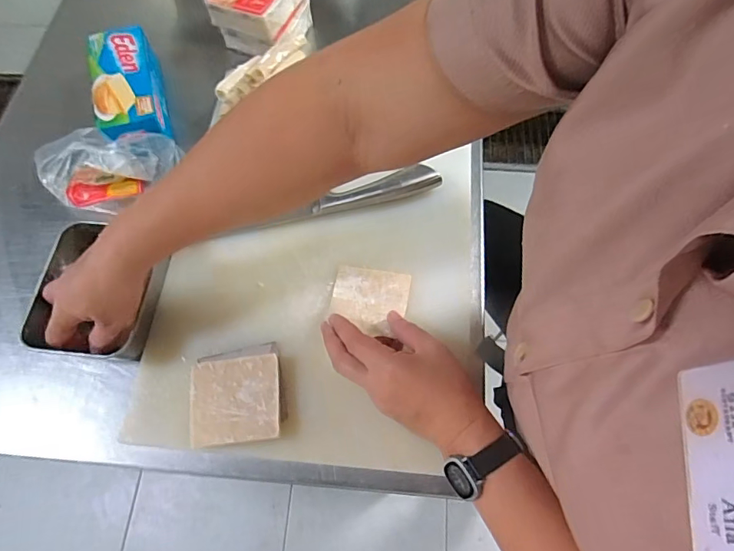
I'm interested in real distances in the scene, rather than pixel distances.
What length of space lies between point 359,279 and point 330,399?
122mm

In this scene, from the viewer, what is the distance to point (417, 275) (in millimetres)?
461

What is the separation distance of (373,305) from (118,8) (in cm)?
62.6

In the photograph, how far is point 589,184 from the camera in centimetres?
20.9

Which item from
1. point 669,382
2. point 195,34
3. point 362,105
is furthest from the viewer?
point 195,34

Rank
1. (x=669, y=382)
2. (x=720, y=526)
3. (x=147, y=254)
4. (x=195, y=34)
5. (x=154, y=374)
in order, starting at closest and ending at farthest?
(x=720, y=526) → (x=669, y=382) → (x=147, y=254) → (x=154, y=374) → (x=195, y=34)

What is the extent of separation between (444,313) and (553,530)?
208mm

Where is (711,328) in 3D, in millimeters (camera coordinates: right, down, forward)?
(136, 21, 177)

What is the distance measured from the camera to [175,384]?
42.4 cm

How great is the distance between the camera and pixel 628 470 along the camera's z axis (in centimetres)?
18.6

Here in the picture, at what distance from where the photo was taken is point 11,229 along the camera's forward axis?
516 millimetres

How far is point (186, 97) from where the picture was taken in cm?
59.6

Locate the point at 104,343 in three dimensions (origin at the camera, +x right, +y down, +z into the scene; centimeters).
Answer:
(-23.2, 6.1, 40.1)

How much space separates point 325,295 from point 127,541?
1.16 m

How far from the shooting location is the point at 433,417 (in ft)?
1.15

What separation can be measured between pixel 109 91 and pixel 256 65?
173mm

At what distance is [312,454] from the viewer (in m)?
0.39

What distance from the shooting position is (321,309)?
1.477 feet

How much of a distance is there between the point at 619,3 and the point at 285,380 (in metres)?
0.35

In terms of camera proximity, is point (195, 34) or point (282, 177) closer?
point (282, 177)

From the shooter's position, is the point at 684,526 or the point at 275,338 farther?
the point at 275,338

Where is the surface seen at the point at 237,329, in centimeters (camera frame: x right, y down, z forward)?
(-12.6, 5.3, 44.0)

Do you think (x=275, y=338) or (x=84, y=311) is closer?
(x=84, y=311)
